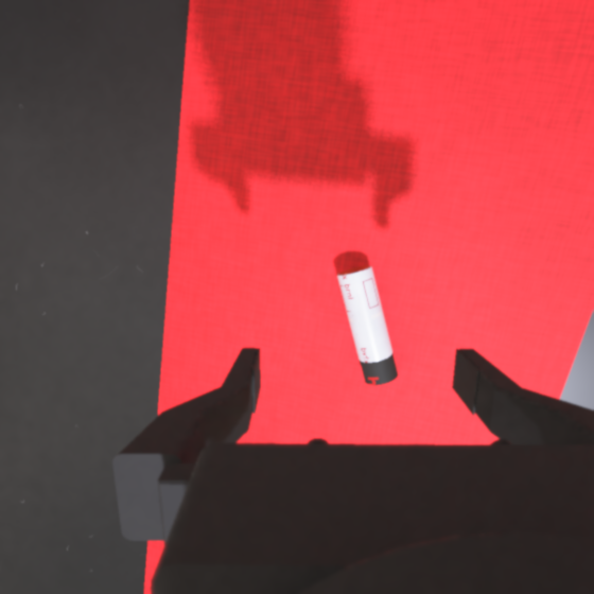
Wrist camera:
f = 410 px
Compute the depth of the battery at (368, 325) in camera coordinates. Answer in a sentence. That's 241 millimeters.
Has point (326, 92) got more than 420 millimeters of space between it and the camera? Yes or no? No.
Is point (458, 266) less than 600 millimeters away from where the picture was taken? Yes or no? Yes.
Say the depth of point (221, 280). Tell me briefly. Roughly 278 millimeters from the viewpoint.
